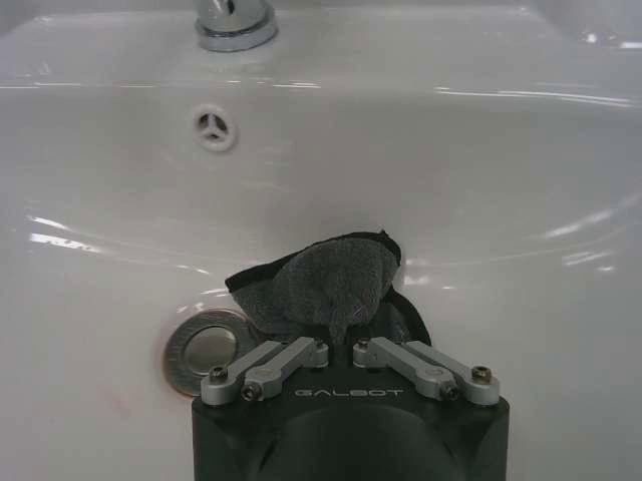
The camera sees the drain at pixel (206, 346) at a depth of 24.8cm.
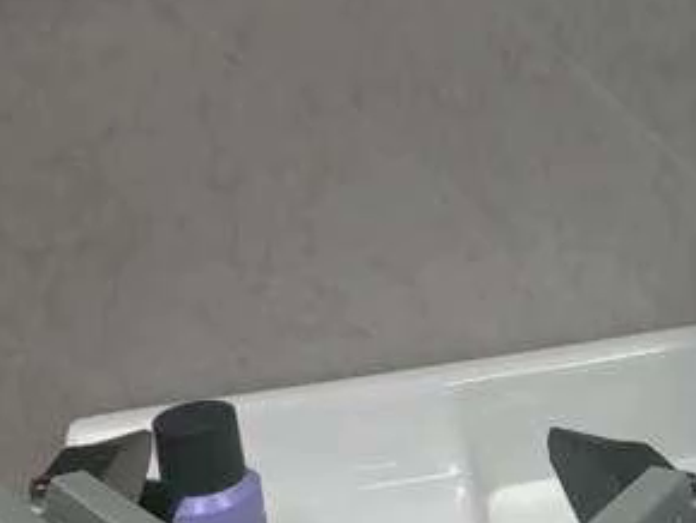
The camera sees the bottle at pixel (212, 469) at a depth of 35.7cm.
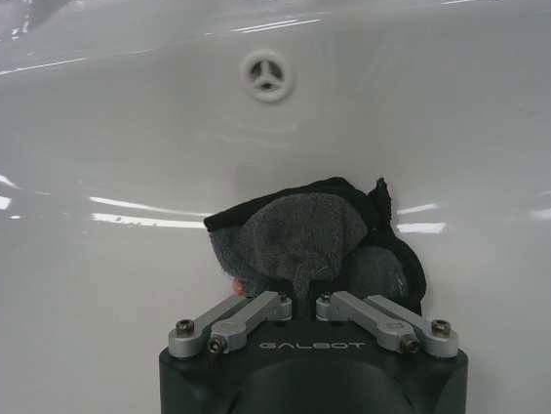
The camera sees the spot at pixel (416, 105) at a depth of 19.3cm.
